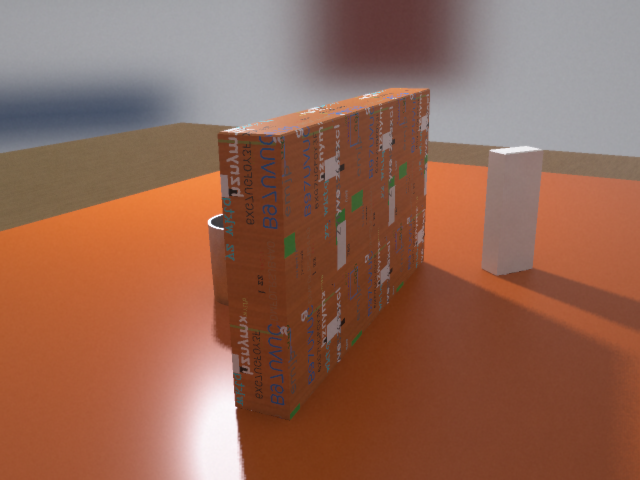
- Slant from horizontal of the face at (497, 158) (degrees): 89
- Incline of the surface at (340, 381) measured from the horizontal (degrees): 0
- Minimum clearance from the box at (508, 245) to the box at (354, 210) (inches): 1.8
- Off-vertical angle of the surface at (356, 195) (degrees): 0
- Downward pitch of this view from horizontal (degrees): 18
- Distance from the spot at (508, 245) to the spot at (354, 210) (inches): 6.7
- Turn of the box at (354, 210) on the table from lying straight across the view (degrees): 66
